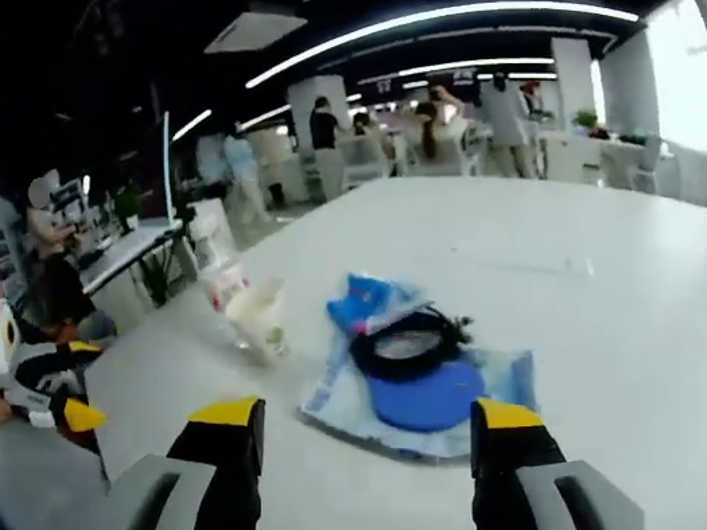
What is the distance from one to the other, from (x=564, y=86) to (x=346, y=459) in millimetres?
5941

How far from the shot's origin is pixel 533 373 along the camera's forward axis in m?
0.196

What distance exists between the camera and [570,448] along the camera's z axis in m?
0.142

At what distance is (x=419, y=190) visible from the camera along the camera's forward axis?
87.9 centimetres

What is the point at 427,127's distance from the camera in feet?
6.696

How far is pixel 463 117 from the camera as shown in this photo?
2046mm

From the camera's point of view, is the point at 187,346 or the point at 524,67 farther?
the point at 524,67

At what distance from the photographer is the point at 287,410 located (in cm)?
25.6

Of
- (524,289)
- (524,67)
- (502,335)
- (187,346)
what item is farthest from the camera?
(524,67)

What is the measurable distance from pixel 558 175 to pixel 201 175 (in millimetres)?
5335

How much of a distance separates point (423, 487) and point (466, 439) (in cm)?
5.1

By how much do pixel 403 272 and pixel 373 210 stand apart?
36.6 cm

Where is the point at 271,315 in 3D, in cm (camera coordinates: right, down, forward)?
(-8.7, 5.3, 29.0)

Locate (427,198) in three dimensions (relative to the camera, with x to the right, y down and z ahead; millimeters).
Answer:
(211, -191, 782)

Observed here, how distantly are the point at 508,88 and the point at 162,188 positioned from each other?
2652mm

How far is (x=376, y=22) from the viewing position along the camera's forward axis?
9.393 feet

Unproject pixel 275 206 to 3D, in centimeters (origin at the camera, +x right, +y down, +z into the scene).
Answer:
(-121.0, -90.6, 424.4)

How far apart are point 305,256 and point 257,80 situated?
4.957 meters

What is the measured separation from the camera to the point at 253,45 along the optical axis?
8.140 feet

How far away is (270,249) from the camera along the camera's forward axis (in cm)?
68.0

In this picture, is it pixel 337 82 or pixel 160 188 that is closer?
pixel 160 188

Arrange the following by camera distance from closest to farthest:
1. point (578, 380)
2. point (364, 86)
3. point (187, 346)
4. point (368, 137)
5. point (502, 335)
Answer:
point (578, 380) → point (502, 335) → point (187, 346) → point (368, 137) → point (364, 86)

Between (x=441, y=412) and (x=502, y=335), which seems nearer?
(x=441, y=412)
